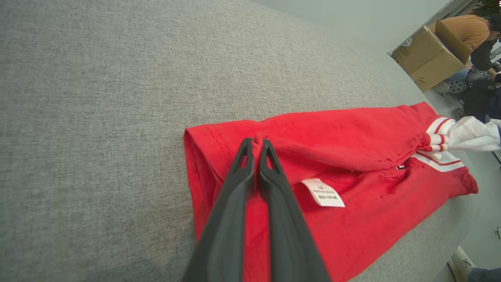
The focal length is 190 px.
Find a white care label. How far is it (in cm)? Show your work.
Position in the image: (326, 196)
Edge pixels: (308, 179), (336, 206)
Span in pixels = √((336 - 308)² + (206 - 179)²) = 39 px
Real span ≈ 2.7 cm
Depth = focal length · real span / span in pixels = 190 · 2.7 / 39 = 13.2 cm
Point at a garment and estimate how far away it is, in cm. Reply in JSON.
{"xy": [345, 147], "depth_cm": 18.2}
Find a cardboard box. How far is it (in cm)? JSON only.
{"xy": [433, 57], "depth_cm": 82.4}
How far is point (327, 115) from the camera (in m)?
0.19
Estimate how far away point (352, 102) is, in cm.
24.8
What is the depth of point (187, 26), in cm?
19.1
